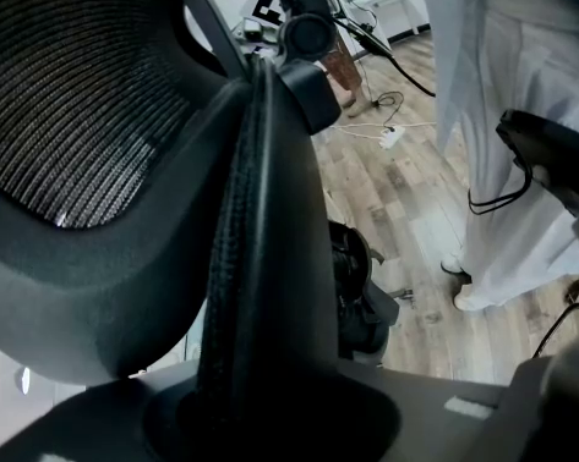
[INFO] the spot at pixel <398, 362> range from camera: 673 millimetres.
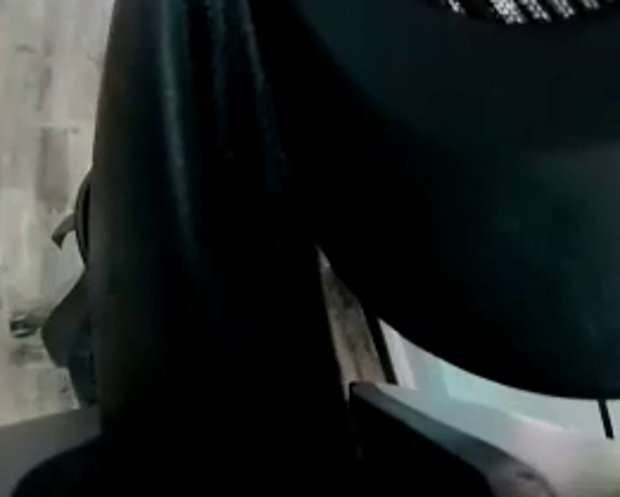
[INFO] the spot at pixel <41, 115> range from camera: 928 millimetres.
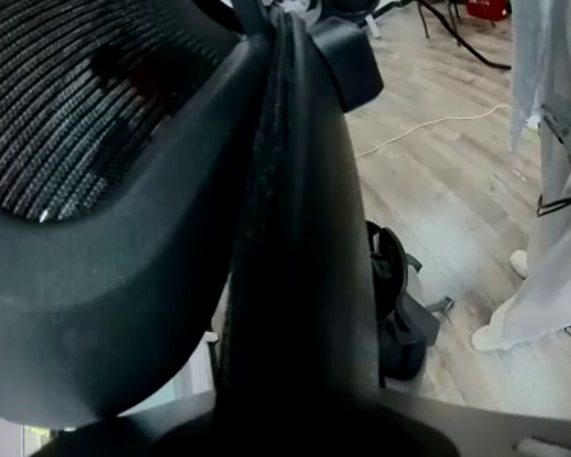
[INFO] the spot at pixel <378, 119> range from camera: 1553 millimetres.
